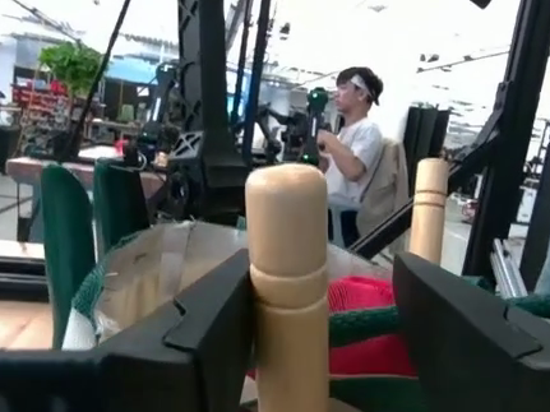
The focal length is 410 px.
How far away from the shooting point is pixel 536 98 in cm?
46.9

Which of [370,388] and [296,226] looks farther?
[370,388]

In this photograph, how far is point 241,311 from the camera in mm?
85

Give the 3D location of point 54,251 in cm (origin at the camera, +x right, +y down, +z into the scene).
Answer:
(-7.6, 1.6, 14.4)

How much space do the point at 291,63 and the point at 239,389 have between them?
407.4 centimetres

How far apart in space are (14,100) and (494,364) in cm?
489.1

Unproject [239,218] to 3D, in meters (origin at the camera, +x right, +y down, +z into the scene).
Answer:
(-0.039, 0.014, 0.458)

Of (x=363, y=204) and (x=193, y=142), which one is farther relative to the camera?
(x=363, y=204)

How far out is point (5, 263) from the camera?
467 millimetres

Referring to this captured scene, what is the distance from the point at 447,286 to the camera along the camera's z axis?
3.19 inches

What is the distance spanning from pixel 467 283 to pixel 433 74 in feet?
13.025

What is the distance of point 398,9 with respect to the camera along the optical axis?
3.605 meters

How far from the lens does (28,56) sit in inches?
159.32

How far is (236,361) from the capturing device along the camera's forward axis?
0.270 ft

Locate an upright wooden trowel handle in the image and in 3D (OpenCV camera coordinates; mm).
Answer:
(286, 263), at (2, 12, 85)

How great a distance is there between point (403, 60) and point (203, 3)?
3.635 meters

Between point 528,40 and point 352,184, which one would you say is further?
point 352,184

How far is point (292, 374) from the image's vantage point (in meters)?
0.091
